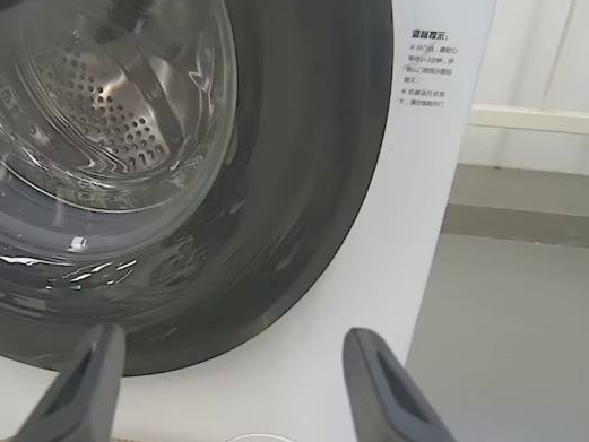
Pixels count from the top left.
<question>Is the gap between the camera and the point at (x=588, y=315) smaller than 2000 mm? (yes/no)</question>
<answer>Yes</answer>
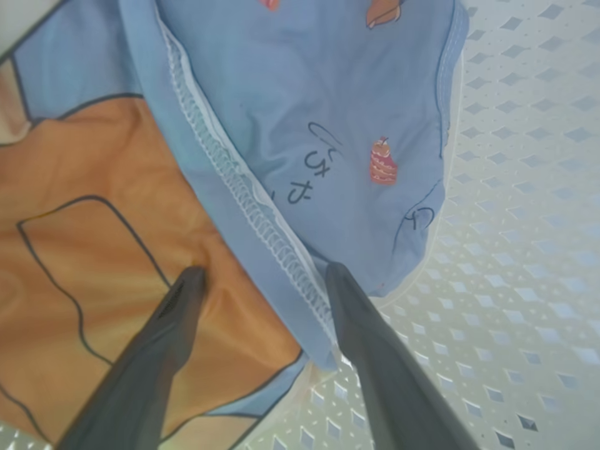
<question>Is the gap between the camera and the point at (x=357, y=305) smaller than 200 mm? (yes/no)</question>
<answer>Yes</answer>
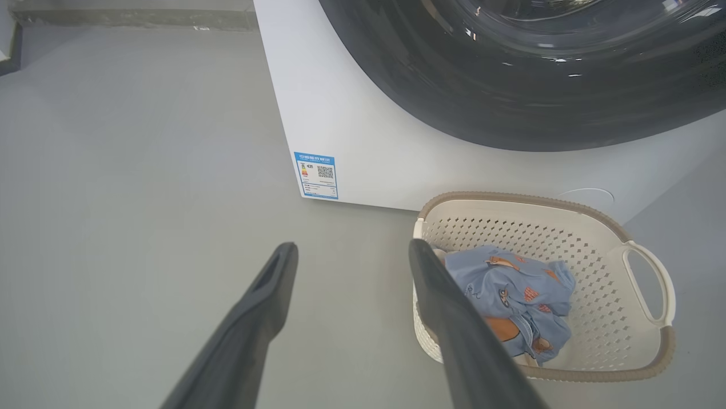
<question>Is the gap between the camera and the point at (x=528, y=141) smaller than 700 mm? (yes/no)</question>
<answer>Yes</answer>
